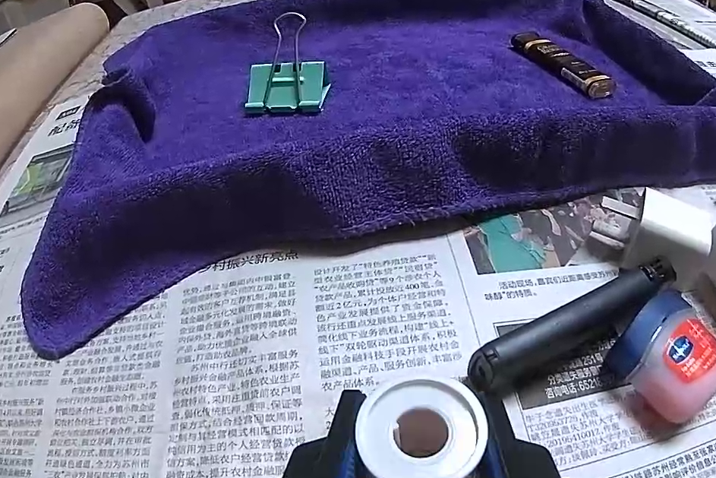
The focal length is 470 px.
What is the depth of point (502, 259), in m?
0.166
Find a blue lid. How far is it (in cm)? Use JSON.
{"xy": [643, 331], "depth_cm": 12.5}
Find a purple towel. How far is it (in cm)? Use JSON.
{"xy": [412, 138], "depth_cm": 15.4}
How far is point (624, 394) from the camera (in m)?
0.133
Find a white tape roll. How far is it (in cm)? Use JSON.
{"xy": [421, 447], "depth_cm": 10.2}
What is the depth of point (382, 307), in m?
0.151
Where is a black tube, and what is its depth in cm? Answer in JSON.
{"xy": [568, 337], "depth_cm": 12.9}
